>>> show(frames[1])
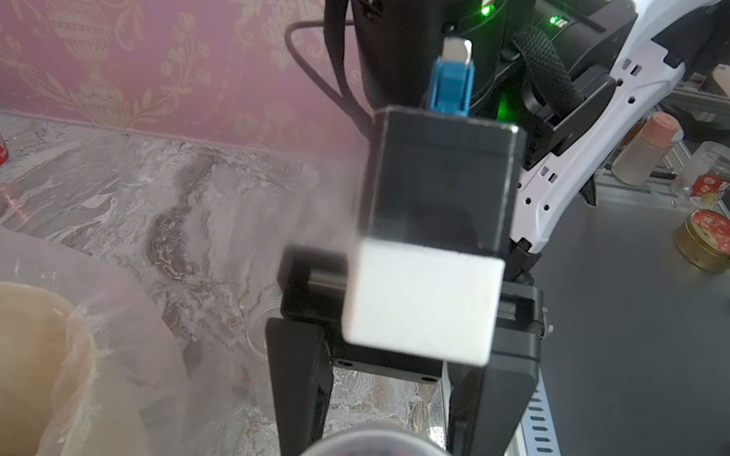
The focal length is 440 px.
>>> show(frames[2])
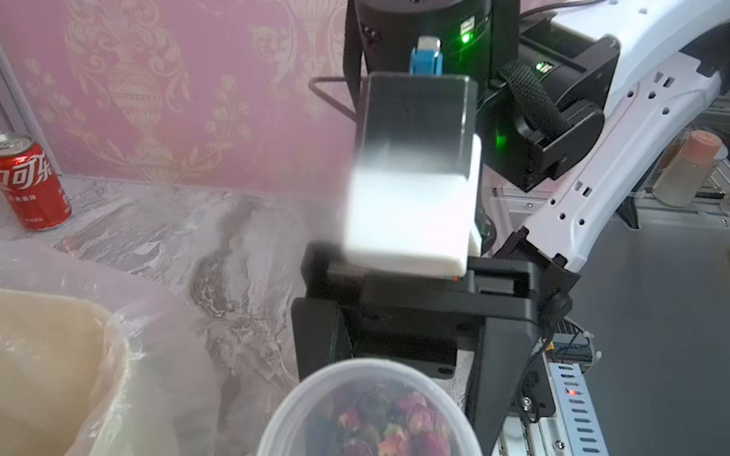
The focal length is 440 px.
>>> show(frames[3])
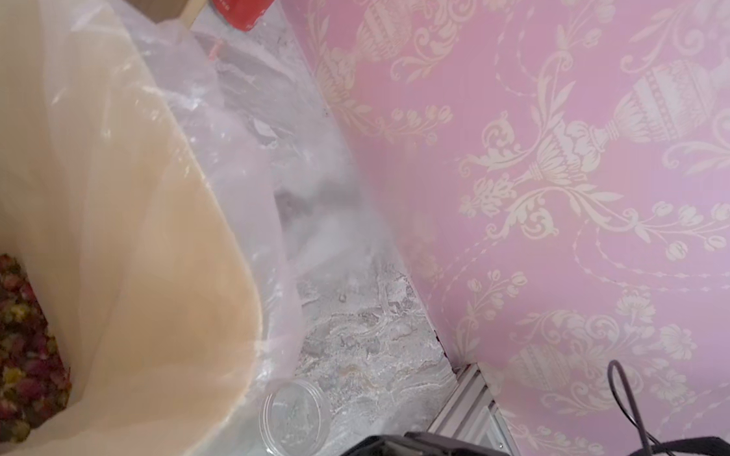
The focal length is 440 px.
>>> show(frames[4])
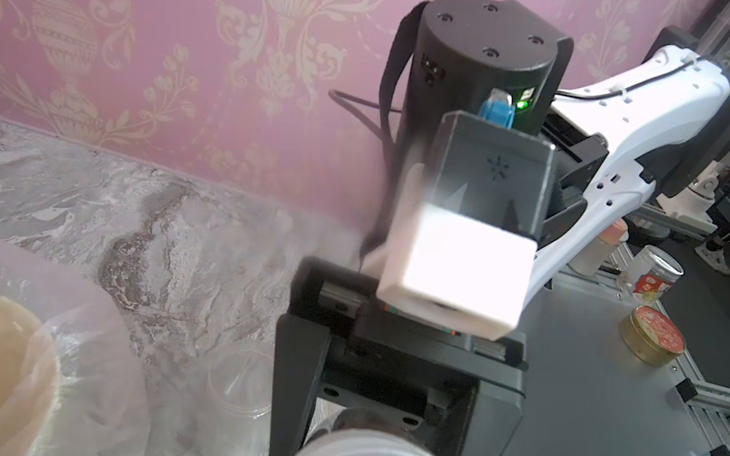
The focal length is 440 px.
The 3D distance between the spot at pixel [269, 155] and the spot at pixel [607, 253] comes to six hundred fifty-six millimetres.
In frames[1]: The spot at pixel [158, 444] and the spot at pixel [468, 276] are two hundred eight millimetres apart.
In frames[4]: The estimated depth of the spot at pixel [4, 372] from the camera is one hundred eighty-nine millimetres.
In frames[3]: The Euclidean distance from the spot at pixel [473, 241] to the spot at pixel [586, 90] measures two hundred fifty-one millimetres.
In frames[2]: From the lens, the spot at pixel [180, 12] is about six hundred fifty-seven millimetres away.
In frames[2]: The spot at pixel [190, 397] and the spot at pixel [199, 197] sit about five hundred forty-eight millimetres from each other.
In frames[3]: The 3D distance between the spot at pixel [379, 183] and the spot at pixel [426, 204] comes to ninety-four millimetres.
